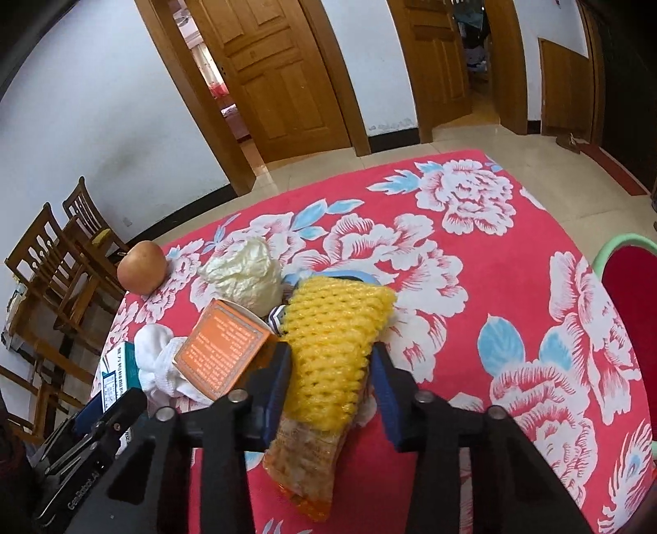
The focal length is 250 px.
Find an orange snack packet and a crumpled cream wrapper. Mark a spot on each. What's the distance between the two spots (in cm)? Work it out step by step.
Orange snack packet: at (304, 460), depth ≈ 9.9 cm
Crumpled cream wrapper: at (242, 271), depth ≈ 14.5 cm
Gap across the image ≈ 10.0 cm
Depth gap = 14.5 − 9.9 = 4.6 cm
Straight-line distance = √(gap across the image² + depth gap²) = √(10.0² + 4.6²) = 11.0 cm
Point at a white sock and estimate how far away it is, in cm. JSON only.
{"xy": [158, 357], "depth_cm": 14.2}
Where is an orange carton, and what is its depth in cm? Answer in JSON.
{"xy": [224, 349], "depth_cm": 11.9}
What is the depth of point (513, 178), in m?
0.202
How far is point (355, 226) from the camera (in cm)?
22.1
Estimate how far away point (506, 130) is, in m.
1.346
